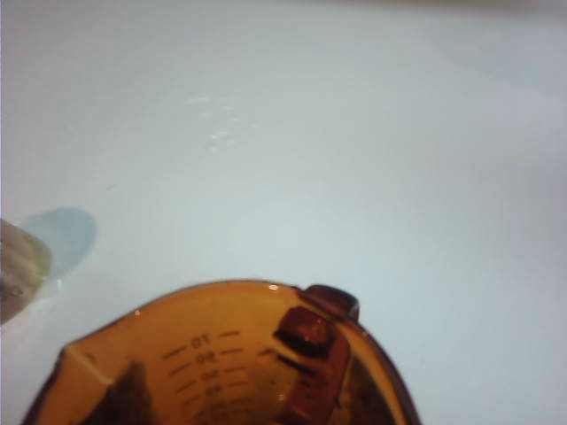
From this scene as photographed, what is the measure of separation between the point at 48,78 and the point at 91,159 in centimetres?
12.0

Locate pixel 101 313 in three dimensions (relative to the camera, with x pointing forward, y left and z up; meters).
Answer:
(0.158, 0.073, -0.040)

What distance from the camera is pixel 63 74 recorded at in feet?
0.982

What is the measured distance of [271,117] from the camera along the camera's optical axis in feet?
0.793

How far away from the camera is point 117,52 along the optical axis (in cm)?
31.7

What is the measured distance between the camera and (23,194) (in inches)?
8.29

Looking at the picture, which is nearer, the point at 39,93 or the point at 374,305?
the point at 374,305

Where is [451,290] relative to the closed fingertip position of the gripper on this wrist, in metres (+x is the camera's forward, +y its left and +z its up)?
(0.058, -0.071, 0.007)

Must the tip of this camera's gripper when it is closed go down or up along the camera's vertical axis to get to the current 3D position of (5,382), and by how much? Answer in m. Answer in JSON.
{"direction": "down", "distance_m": 0.023}

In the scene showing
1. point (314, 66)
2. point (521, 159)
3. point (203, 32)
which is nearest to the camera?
point (521, 159)

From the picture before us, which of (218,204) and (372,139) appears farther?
(372,139)

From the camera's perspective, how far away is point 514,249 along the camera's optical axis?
0.540ft

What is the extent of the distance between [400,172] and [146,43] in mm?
240

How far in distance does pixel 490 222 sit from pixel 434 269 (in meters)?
0.037

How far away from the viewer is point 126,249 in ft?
0.591

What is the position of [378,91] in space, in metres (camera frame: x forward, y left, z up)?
(0.252, -0.056, 0.075)

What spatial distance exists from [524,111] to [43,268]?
25.5 cm

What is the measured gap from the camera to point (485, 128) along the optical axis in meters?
0.218

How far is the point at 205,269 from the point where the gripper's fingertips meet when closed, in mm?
79

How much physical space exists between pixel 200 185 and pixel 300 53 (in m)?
0.145

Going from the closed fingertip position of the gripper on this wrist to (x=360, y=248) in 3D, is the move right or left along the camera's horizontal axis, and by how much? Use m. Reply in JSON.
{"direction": "right", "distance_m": 0.039}

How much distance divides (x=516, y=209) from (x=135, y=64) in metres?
0.270

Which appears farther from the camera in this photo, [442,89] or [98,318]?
[442,89]

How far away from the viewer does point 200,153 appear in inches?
8.79

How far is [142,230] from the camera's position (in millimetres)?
187

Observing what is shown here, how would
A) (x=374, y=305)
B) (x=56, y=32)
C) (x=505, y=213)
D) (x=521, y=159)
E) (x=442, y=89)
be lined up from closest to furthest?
(x=374, y=305)
(x=505, y=213)
(x=521, y=159)
(x=442, y=89)
(x=56, y=32)

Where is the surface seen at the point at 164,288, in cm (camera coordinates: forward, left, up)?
(16.4, 5.1, -3.1)
